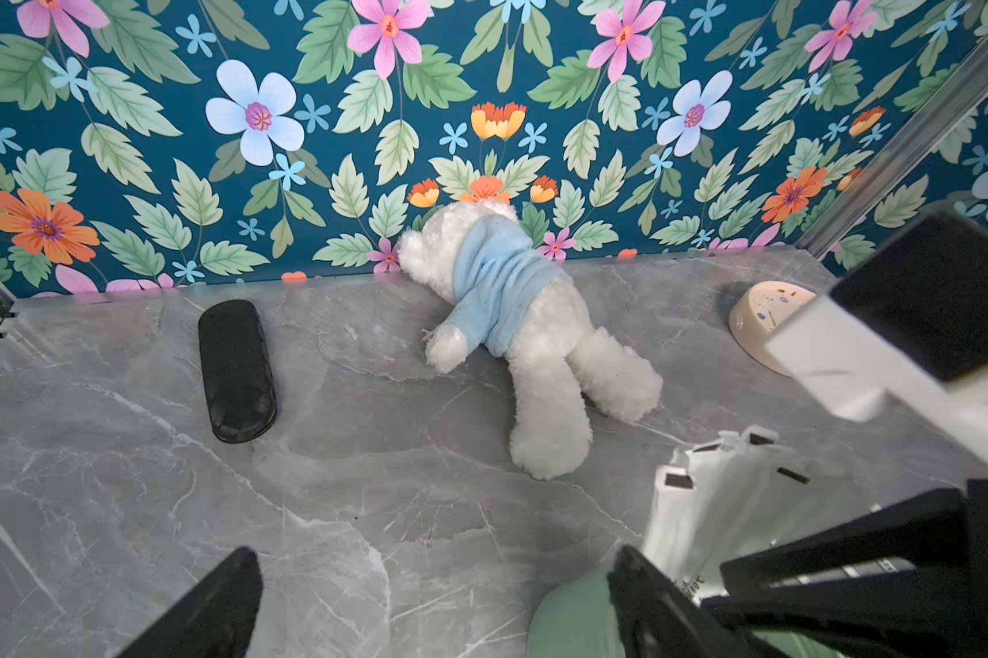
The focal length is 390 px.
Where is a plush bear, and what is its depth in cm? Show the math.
Position in the image: (519, 310)
Edges: (422, 228), (588, 420)
Apparent size = √((588 - 422)² + (420 - 228)²) = 254 px
Physical size ≈ 25.6 cm
Depth = focal length × physical size / apparent size = 390 × 25.6 / 254 = 39.3 cm
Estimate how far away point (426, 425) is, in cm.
39.6
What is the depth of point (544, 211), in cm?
51.0
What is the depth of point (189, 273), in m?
0.476
